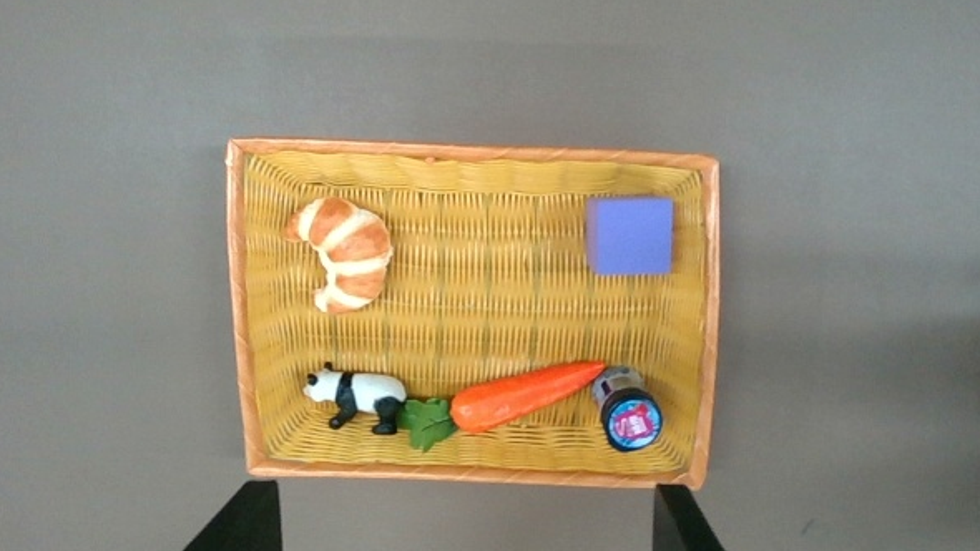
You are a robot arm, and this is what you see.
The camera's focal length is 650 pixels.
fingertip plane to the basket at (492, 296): 0.423 m
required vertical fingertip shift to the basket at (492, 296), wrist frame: up 0.010 m
